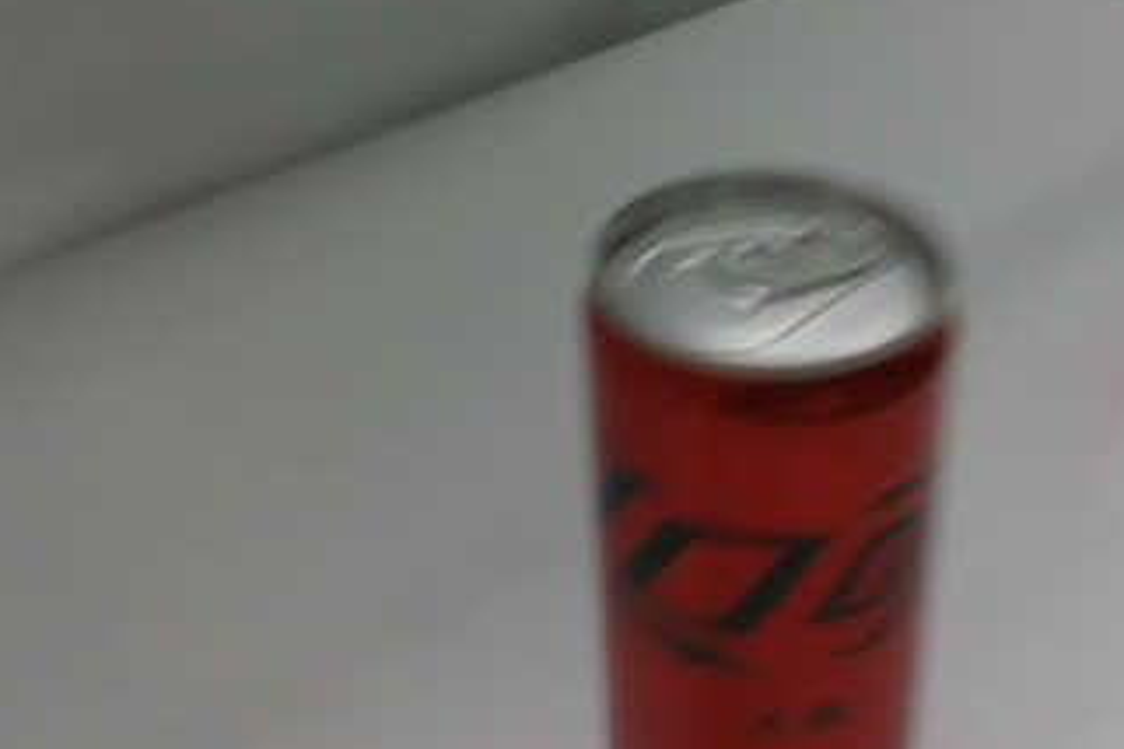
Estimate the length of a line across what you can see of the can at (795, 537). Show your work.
Physical size: about 4.7 cm
Edges: (600, 537), (929, 537)
Apparent size = 929 - 600 = 329 px
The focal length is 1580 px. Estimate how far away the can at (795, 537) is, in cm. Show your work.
Depth = focal length * physical size / apparent size = 1580 * 4.7 / 329 = 22.6 cm
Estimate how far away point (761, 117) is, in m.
0.496
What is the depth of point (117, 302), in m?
0.433
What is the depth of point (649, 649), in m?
0.234
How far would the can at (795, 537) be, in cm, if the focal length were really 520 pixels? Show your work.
Depth = focal length * physical size / apparent size = 520 * 4.7 / 329 = 7.4 cm
